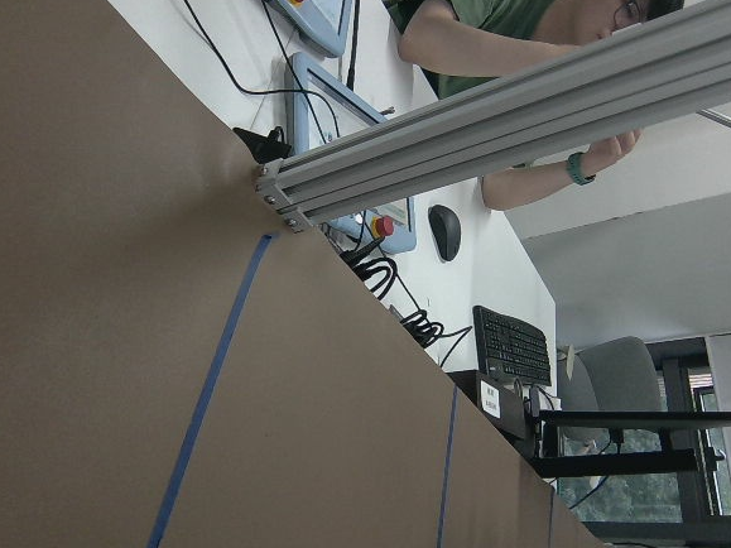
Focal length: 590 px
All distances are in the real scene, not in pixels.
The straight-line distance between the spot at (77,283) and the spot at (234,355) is 5.5 inches.
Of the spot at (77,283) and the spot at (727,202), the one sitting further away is the spot at (727,202).
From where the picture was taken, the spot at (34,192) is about 13.8 inches away.
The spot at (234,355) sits 18.4 inches from the camera.
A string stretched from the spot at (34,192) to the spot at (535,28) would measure 46.2 inches.
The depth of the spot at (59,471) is 13.1 inches.
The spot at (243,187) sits 20.2 inches from the camera.
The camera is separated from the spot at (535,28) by 49.8 inches.
